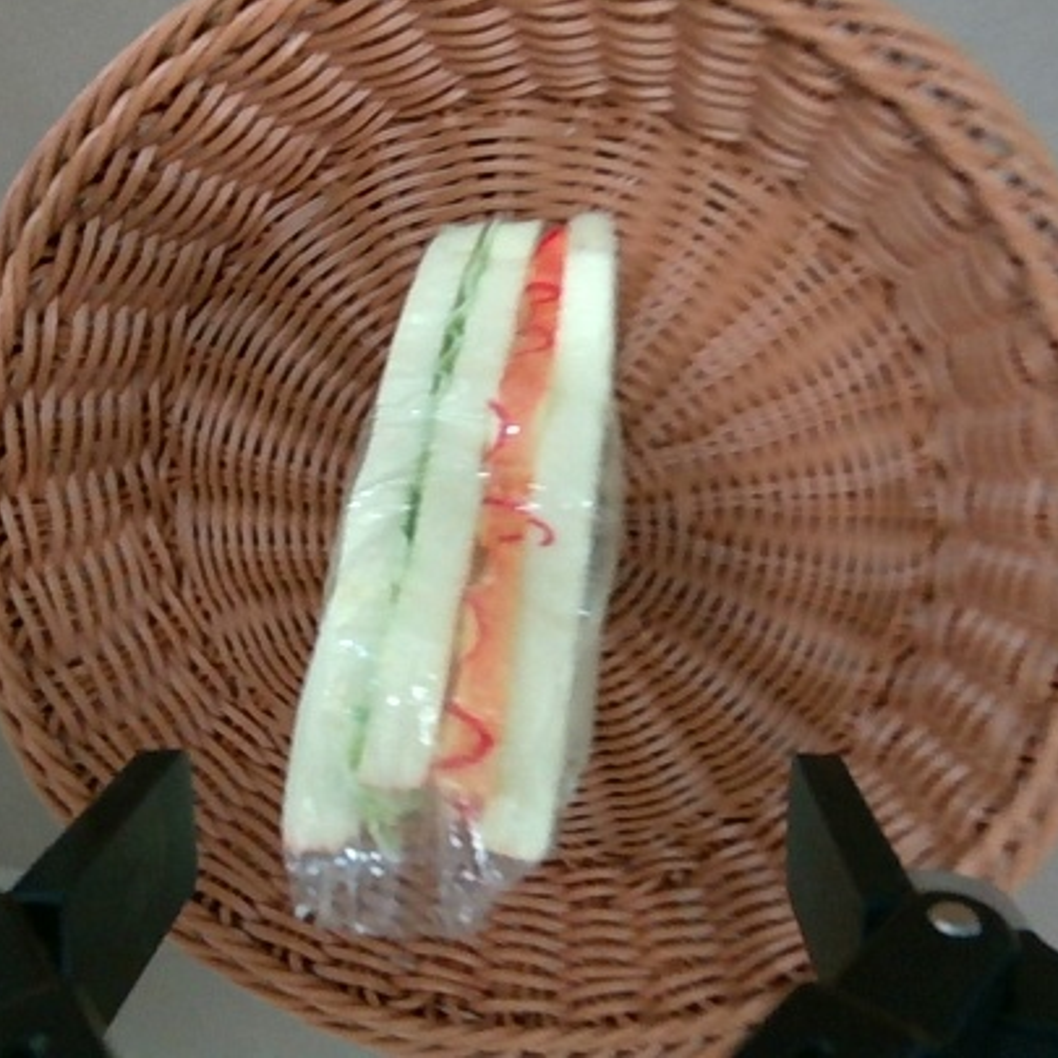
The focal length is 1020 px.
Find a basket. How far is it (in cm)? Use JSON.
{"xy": [907, 461], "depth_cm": 27.1}
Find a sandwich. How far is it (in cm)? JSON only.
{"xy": [476, 589], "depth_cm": 19.5}
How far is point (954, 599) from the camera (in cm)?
27.0
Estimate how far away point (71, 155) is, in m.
0.233
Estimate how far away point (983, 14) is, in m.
0.262
